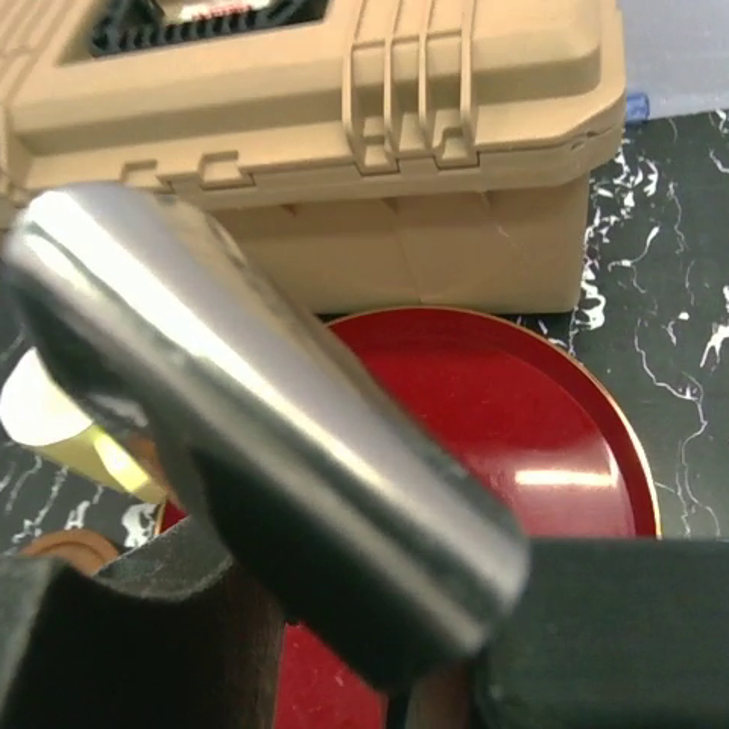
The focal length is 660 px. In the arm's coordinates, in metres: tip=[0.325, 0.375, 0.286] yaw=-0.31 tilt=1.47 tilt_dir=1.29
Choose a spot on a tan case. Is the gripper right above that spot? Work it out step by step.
Tan case: pixel (388, 135)
Going straight down, the gripper lands at: (500, 658)
Offset right in the picture ≈ 0.000 m
Offset up in the picture ≈ 0.190 m
Picture right, in the arm's axes = (cos(yaw), sin(yaw)) = (cos(-0.31), sin(-0.31)) = (0.952, -0.305)
Picture up, in the arm's axes = (-sin(yaw), cos(yaw)) = (0.305, 0.952)
Move = offset right * picture right + offset up * picture up = 0.000 * (0.952, -0.305) + 0.190 * (0.305, 0.952) = (0.058, 0.181) m
Goal = tip + move = (0.325, 0.375) + (0.058, 0.181) = (0.383, 0.556) m
Length of the move = sqrt(0.058^2 + 0.181^2) = 0.190 m
Lined up (within 0.02 m)? 0.190 >= 0.02, so no
